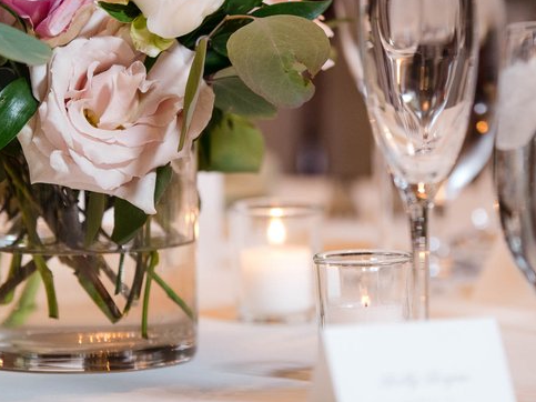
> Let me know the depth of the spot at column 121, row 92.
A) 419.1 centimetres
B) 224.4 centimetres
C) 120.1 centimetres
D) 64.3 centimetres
C) 120.1 centimetres
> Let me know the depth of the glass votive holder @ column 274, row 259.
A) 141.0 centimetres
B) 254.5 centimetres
A) 141.0 centimetres
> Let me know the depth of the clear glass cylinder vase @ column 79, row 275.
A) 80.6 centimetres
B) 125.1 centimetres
B) 125.1 centimetres
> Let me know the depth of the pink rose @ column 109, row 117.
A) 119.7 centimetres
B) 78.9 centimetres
A) 119.7 centimetres
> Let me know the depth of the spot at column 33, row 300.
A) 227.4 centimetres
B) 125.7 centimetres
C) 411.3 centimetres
B) 125.7 centimetres
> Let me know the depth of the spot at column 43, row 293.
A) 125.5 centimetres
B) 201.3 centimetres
A) 125.5 centimetres
